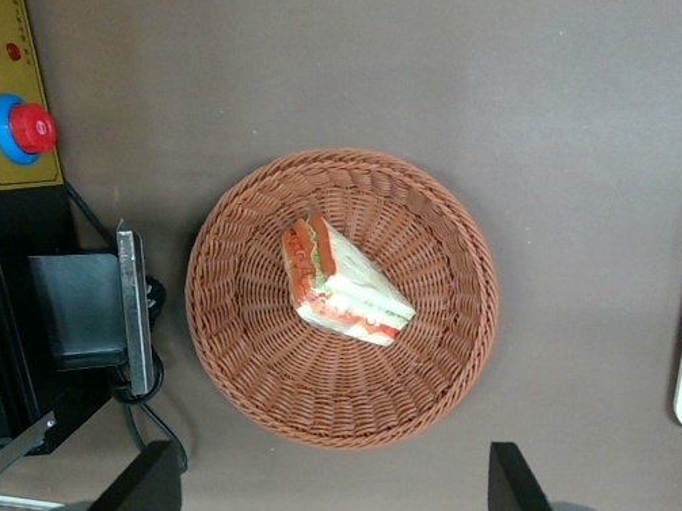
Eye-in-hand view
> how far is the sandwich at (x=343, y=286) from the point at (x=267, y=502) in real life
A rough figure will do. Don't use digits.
thirty-three centimetres
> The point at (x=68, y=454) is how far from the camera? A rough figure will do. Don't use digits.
sixty-one centimetres
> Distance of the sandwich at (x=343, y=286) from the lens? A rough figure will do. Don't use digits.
forty-one centimetres
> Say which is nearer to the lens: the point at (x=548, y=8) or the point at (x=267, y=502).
the point at (x=548, y=8)
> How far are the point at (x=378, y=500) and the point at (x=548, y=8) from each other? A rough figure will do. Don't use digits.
fifty-four centimetres
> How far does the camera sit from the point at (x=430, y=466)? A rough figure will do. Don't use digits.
fifty-eight centimetres
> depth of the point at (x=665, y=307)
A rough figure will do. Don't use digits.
fifty-two centimetres
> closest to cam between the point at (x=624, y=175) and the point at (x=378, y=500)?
the point at (x=624, y=175)
